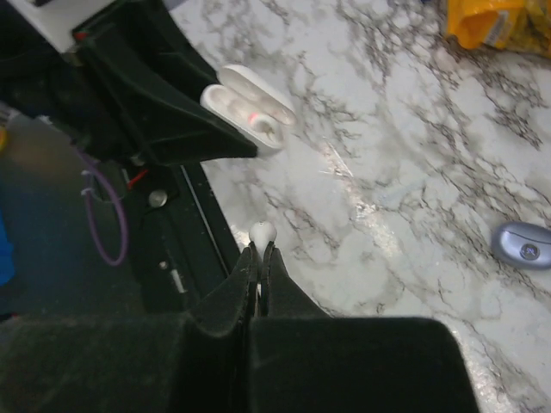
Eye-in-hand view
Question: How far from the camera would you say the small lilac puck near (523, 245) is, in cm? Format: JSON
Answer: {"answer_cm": 34.4}

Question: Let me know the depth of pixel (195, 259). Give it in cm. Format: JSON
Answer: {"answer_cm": 46.9}

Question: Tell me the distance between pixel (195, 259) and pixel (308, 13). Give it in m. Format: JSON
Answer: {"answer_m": 0.421}

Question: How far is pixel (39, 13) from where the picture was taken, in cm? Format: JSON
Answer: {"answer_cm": 18.5}

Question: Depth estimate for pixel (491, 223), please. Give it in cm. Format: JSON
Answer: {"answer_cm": 38.2}

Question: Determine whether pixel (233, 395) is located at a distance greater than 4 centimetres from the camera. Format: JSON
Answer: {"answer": true}

